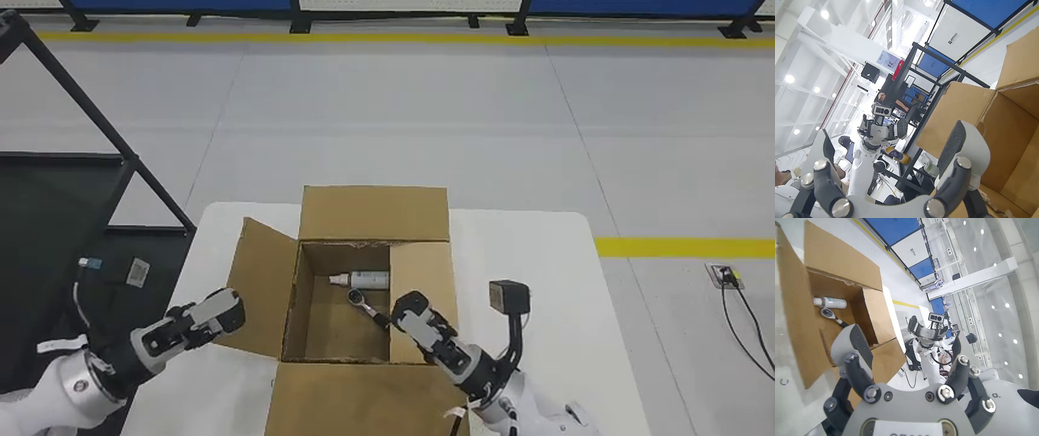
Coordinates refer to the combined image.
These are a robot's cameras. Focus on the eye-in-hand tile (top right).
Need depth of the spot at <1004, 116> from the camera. 33.2 cm
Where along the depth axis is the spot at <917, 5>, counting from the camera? 478.0 cm
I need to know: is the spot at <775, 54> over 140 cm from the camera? Yes
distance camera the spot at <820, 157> 7.9 cm
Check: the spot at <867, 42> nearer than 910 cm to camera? Yes
